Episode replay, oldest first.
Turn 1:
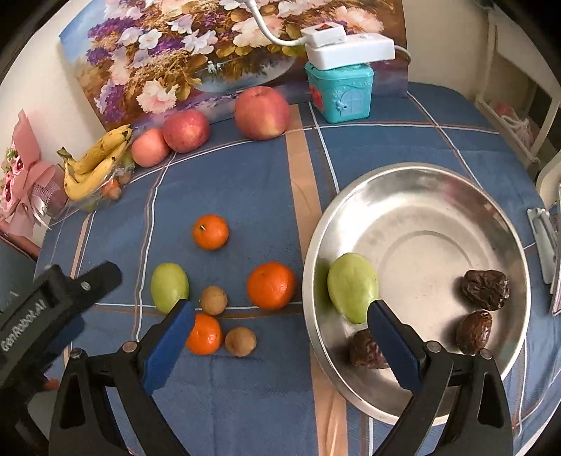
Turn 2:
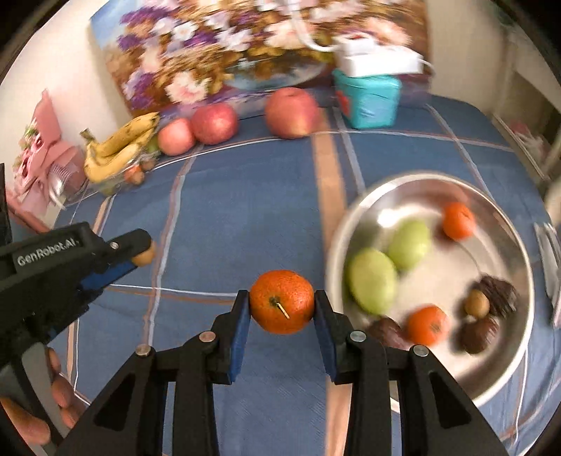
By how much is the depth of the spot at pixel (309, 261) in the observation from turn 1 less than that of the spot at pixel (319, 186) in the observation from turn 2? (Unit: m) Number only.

0.073

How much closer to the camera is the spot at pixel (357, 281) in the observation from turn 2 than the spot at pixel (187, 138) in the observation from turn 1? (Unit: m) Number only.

0.118

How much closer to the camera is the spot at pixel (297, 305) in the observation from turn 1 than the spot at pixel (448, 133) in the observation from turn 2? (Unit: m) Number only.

0.066

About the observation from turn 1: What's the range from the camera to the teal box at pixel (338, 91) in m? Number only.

0.219

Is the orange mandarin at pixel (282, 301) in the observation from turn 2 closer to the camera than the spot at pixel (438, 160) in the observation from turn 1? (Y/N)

Y

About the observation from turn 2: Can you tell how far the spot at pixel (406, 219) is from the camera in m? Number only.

0.197

